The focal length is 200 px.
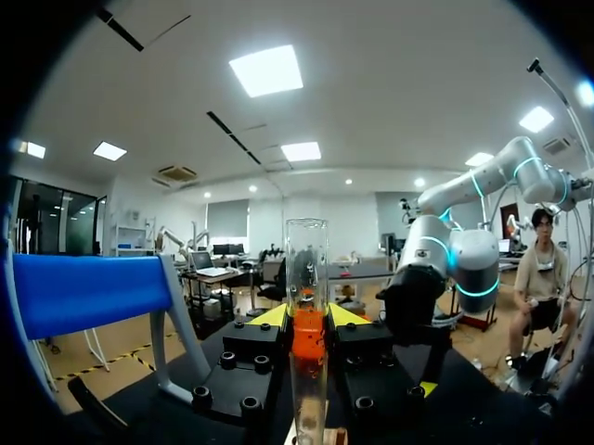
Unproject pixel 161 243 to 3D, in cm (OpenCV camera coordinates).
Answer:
(-203.4, 15.6, 222.6)

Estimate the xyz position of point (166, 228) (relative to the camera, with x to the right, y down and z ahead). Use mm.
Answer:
(-1888, -50, 2172)

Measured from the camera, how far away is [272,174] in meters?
3.949

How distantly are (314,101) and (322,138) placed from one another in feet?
2.840

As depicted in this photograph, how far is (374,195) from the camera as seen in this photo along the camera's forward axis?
206.33 inches

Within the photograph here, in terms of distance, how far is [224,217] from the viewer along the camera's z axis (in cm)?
570.0

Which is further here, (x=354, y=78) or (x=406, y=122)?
(x=406, y=122)

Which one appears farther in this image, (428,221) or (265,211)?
(265,211)

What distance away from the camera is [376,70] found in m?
1.326

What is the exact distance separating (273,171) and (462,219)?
5.406 m

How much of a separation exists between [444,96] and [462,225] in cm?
447.8

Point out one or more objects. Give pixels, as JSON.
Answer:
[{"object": "test tube", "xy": [306, 279]}]

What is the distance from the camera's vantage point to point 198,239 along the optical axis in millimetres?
2933

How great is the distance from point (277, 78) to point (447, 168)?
3.926 m

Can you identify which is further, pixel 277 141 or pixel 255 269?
pixel 277 141

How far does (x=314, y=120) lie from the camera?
2.270 metres

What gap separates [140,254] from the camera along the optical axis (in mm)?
3299

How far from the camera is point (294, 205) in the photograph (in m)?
5.401
